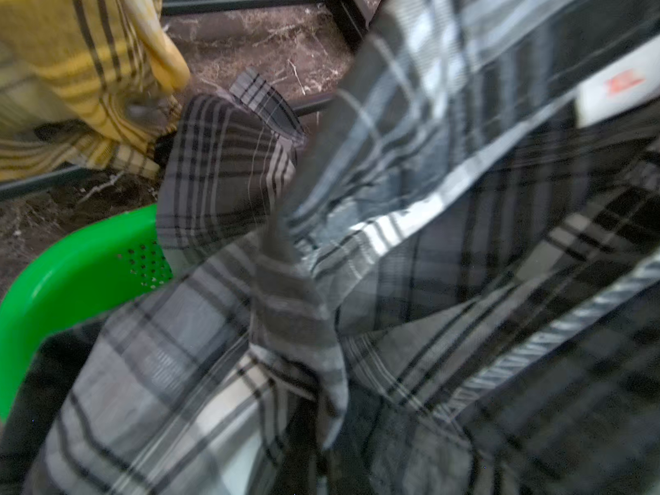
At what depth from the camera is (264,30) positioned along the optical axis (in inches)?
15.07

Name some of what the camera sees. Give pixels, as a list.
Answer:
- black-grey plaid shirt (404, 257)

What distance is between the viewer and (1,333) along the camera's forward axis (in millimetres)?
136

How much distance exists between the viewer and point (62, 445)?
95 mm

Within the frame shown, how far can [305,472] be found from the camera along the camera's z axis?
6.1 centimetres

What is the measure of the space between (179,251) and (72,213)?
0.510 feet

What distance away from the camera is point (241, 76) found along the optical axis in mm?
281

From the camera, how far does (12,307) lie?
0.459 feet

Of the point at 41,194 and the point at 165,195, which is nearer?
the point at 165,195

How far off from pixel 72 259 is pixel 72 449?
107 mm

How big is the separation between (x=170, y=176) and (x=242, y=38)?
294 millimetres

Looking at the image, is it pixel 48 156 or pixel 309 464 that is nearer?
pixel 309 464

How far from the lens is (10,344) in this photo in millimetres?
136

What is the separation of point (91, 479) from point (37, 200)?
255 millimetres

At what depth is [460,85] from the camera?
0.243 feet

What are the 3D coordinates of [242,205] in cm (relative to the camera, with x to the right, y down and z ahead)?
(-5.5, -2.4, 17.0)

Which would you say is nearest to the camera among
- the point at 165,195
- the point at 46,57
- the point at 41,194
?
the point at 46,57

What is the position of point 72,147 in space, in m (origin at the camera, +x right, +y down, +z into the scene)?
(-0.178, -0.065, 0.184)
